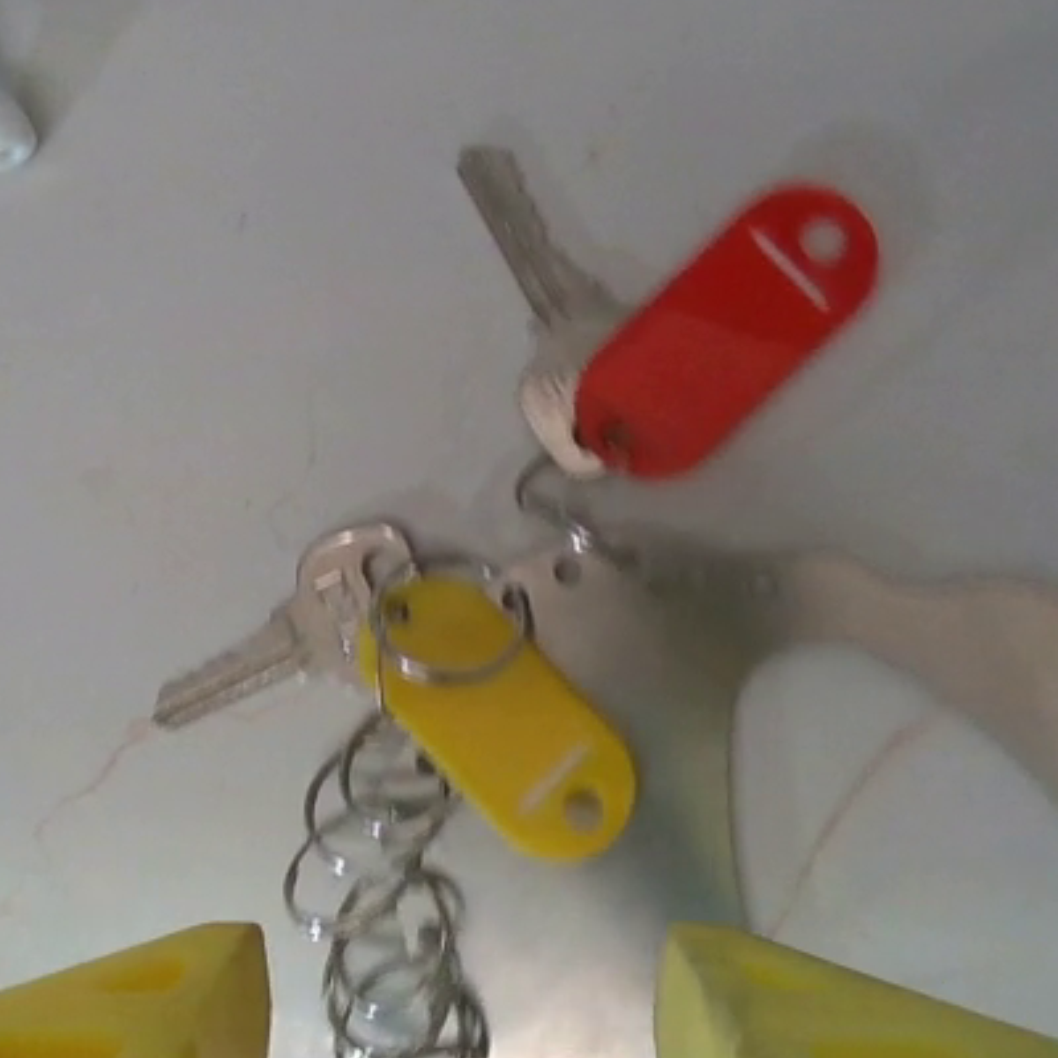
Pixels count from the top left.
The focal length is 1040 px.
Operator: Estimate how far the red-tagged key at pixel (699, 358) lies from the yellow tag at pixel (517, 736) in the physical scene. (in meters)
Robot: That's roughly 0.060 metres.
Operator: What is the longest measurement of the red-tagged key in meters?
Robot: 0.048 metres.
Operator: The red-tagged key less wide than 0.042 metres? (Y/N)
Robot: Y.
